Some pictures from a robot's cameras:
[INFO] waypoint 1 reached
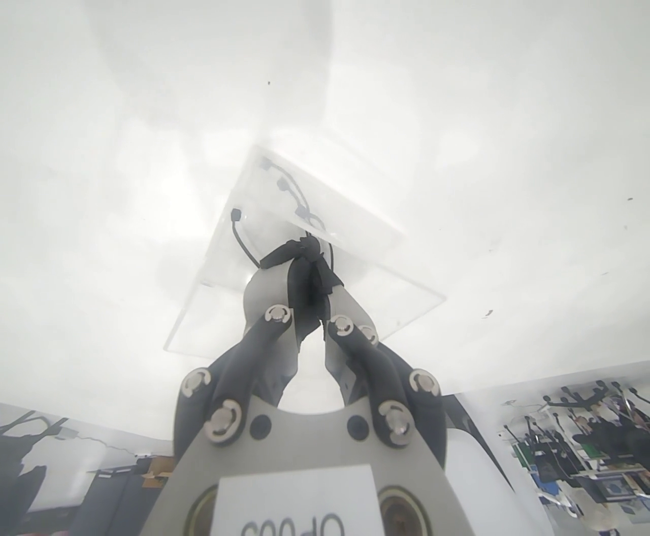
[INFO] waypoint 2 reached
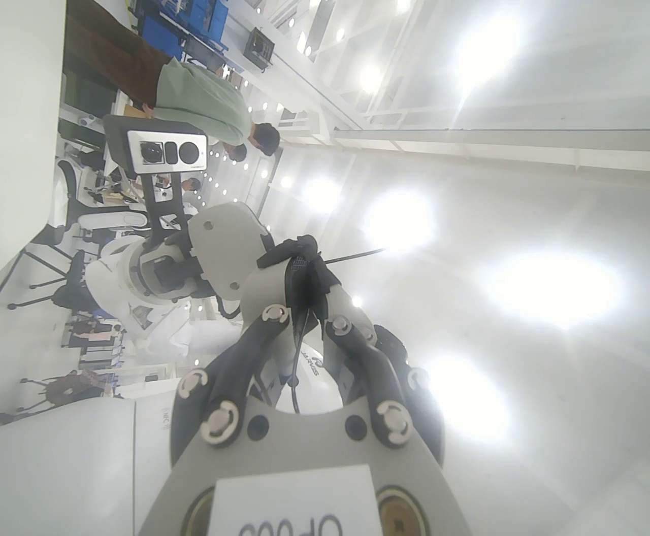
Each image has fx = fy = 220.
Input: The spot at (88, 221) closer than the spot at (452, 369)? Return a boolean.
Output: true
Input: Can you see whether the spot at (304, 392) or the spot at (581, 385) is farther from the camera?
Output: spot at (581, 385)
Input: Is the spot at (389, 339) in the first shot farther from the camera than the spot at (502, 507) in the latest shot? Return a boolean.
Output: false
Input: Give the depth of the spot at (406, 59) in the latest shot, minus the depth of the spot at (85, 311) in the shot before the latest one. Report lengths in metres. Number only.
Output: 3.730
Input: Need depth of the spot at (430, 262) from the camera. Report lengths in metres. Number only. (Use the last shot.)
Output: 3.639
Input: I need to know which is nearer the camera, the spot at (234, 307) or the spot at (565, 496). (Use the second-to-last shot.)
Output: spot at (234, 307)
